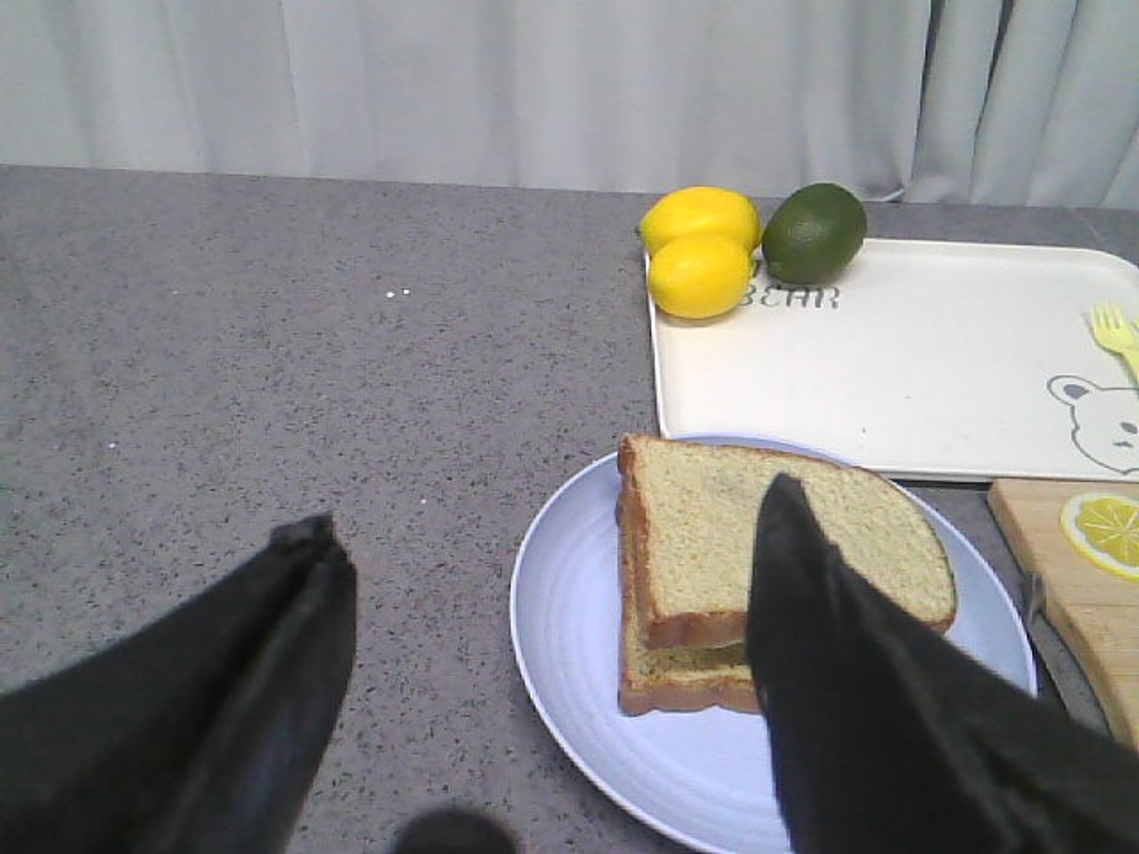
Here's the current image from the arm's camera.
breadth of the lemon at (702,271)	7 centimeters.
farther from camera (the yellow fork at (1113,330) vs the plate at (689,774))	The yellow fork.
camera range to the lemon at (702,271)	58 centimeters.
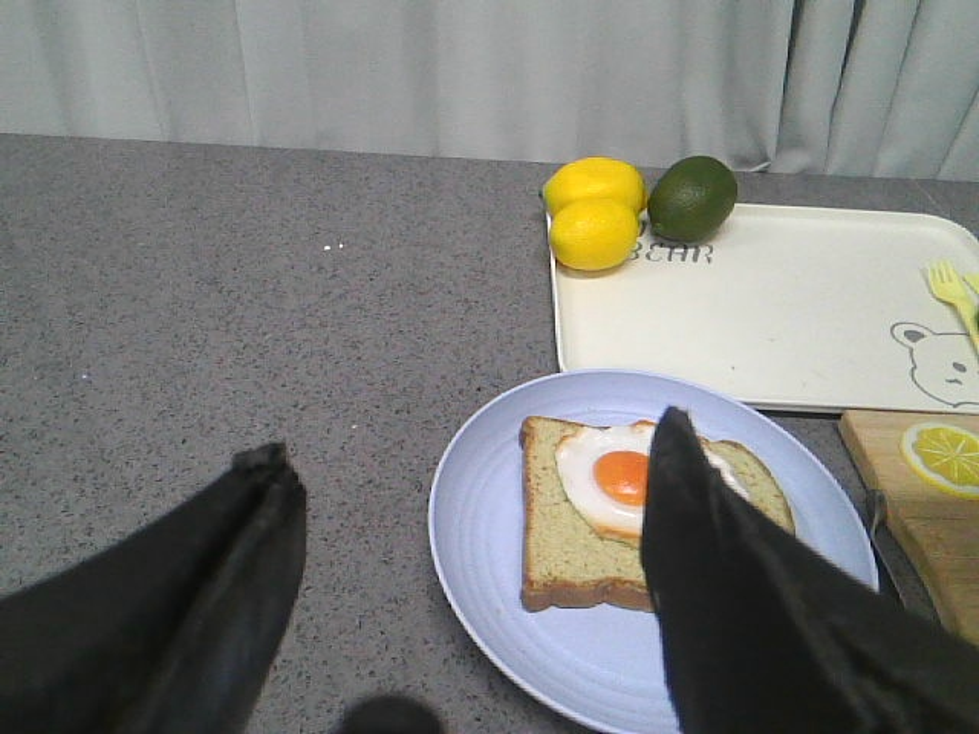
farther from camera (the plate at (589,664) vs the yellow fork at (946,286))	The yellow fork.
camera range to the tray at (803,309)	58 centimeters.
